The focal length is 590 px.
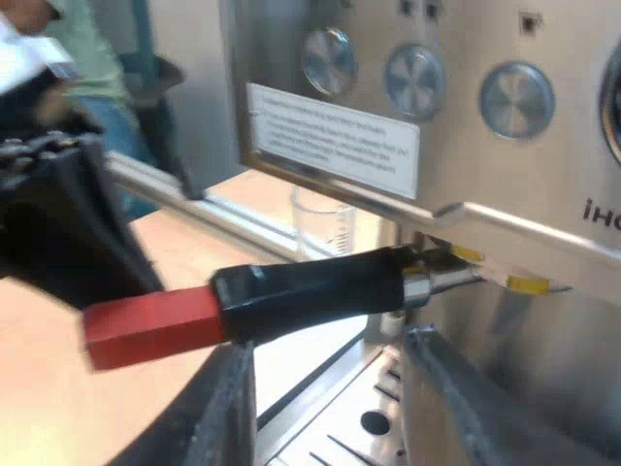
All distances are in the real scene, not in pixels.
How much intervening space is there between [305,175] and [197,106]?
57.63 inches

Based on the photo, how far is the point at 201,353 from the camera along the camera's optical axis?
1.549 ft

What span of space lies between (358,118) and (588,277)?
0.276 feet

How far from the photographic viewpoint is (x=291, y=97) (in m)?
0.207

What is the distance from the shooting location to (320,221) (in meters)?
0.440

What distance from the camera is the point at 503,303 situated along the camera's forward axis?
0.318m

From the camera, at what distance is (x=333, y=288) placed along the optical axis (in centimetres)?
24.0

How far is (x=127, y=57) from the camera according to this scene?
136.8 centimetres

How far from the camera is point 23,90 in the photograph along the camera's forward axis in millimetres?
195

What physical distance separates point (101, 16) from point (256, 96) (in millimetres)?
1338

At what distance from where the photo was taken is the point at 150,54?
1359 mm

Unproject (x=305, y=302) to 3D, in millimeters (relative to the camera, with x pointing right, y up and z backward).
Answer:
(-6, -23, -235)

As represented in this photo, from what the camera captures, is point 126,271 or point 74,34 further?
point 74,34

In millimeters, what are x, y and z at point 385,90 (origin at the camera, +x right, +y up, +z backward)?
(20, 47, -182)

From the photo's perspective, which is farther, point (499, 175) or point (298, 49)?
point (298, 49)

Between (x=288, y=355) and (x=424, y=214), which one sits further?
(x=288, y=355)

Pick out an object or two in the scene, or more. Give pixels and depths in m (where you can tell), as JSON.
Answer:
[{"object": "person", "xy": [87, 58], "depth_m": 1.217}, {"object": "measuring glass", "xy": [325, 223]}]

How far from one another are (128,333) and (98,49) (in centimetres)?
119.0
